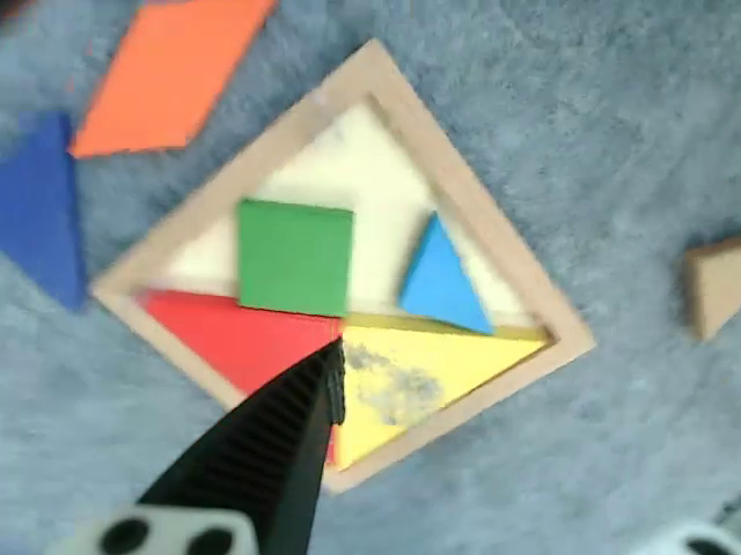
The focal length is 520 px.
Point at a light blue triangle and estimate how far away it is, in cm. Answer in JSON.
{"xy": [442, 281], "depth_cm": 16.7}
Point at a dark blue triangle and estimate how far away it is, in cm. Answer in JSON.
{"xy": [45, 208], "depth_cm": 16.0}
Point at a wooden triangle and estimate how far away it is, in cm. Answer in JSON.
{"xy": [712, 288], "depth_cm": 16.7}
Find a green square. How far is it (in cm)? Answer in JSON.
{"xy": [295, 258], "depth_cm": 16.5}
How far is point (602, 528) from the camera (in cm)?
22.4
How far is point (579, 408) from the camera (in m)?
0.199
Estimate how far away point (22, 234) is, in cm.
16.4
